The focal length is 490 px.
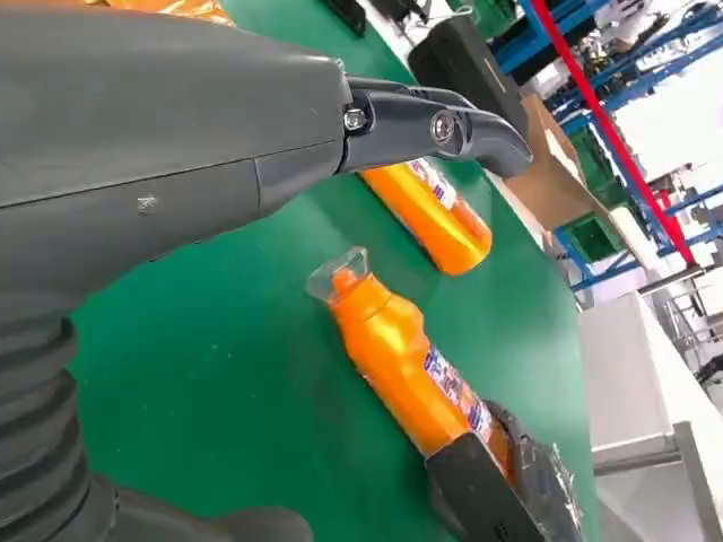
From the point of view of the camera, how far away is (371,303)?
382 mm

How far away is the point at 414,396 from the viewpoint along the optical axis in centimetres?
37.5

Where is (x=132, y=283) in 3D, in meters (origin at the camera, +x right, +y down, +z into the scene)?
(-0.143, 0.008, 0.317)

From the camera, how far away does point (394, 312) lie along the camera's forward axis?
38.3cm

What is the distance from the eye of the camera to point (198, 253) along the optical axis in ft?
1.19

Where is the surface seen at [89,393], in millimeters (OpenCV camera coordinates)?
(-143, 65, 269)

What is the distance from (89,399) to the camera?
0.880 feet

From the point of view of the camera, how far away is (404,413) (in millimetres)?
380

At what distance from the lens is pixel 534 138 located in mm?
924

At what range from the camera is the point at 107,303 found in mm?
301

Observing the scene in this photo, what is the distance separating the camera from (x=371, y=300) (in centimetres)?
38.3
